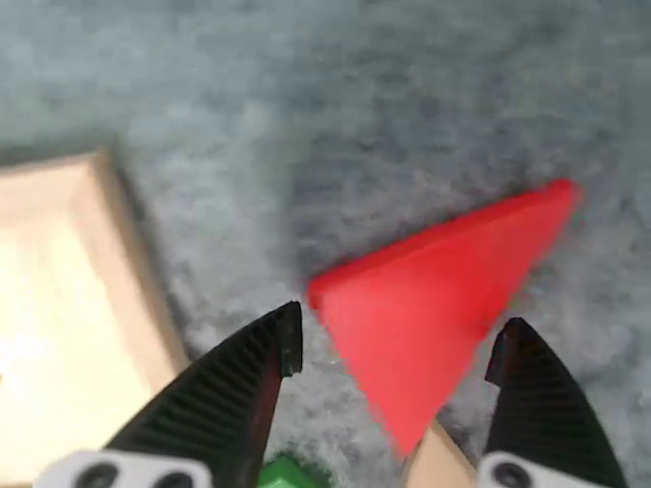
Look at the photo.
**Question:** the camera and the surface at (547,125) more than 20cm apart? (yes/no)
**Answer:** no

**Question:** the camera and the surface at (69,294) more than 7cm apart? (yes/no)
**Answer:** yes

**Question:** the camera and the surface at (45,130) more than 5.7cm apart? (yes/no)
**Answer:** yes

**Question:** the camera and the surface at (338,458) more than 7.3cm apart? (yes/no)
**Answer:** yes

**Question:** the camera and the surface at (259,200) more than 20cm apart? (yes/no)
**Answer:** no

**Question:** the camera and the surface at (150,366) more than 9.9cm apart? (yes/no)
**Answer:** yes

